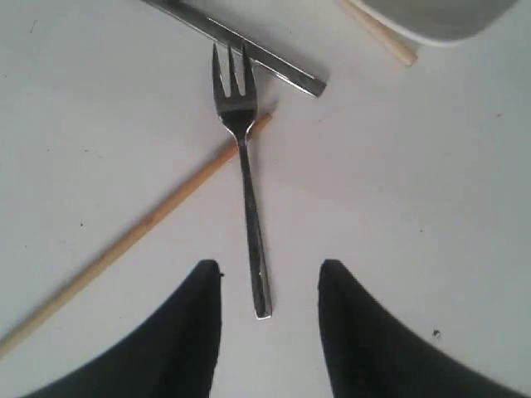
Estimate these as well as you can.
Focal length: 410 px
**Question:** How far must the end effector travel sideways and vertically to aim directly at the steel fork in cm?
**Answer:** 1.7 cm to the left and 3.0 cm up.

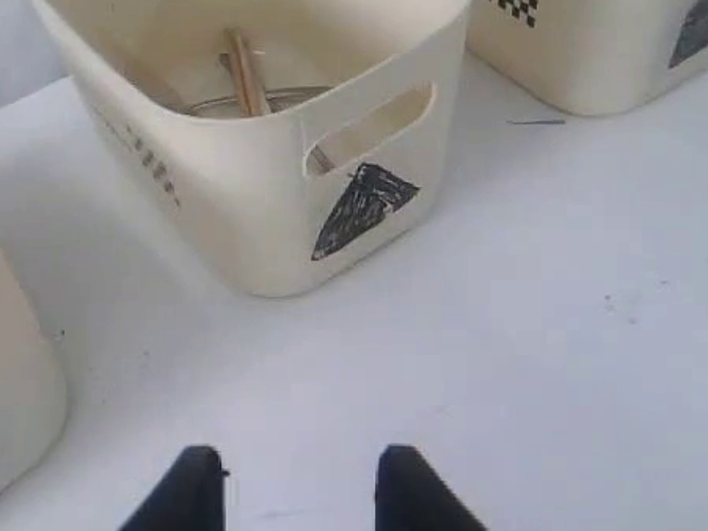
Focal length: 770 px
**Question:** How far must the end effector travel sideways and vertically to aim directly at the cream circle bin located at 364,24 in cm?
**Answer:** 4.6 cm to the right and 6.0 cm up.

